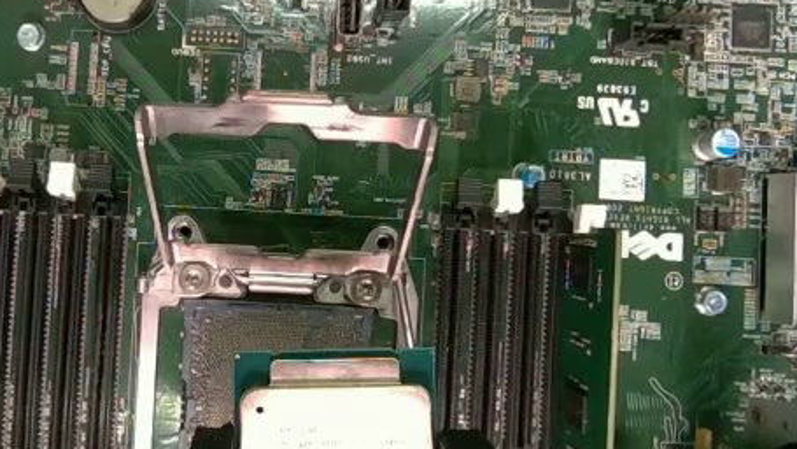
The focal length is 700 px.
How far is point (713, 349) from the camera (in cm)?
19.2
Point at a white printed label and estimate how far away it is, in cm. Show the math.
Pixel: (620, 174)
Endpoints: (599, 179), (645, 179)
Size in the image = 645 - 599 = 46 px
True size ≈ 1.3 cm
Distance = focal length × true size / size in the image = 700 × 1.3 / 46 = 19.8 cm
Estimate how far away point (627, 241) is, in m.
0.194
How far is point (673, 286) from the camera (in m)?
0.193
